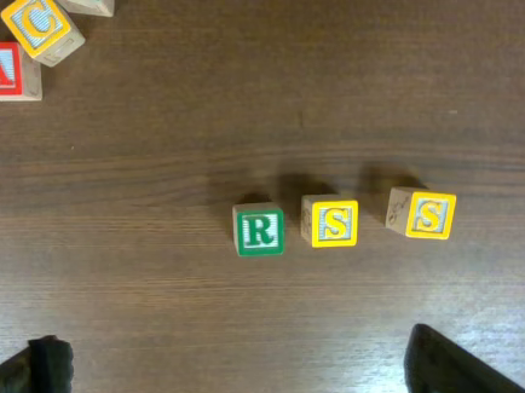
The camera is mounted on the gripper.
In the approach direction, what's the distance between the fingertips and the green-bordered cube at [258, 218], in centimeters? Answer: 15.7 centimeters
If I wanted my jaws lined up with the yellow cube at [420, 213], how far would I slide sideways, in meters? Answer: Right by 0.129 meters
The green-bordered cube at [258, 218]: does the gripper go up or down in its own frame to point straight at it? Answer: Down
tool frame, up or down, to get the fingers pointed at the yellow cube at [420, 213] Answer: Down
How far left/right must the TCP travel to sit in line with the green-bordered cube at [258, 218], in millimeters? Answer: Right by 21 millimeters
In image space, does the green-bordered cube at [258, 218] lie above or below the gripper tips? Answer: Above
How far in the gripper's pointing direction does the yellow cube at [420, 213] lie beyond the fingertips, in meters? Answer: 0.163 meters
